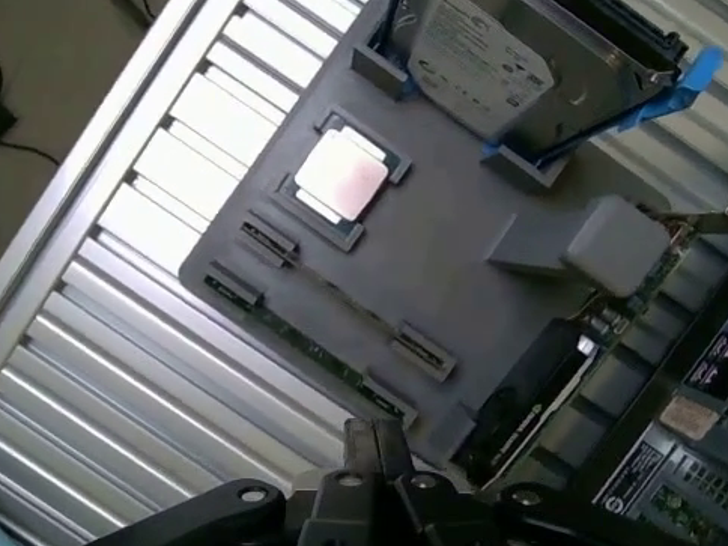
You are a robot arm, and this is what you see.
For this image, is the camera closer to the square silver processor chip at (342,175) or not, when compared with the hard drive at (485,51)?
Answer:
nope
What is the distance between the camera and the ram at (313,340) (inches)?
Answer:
Depth: 13.7in.
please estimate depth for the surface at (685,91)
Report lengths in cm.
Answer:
That's 19.4cm.
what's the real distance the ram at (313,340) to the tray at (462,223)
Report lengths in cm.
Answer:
About 11.1cm.
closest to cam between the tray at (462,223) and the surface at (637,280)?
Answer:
The surface at (637,280) is closer to the camera.
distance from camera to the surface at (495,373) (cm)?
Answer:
It's roughly 35.3cm from the lens.
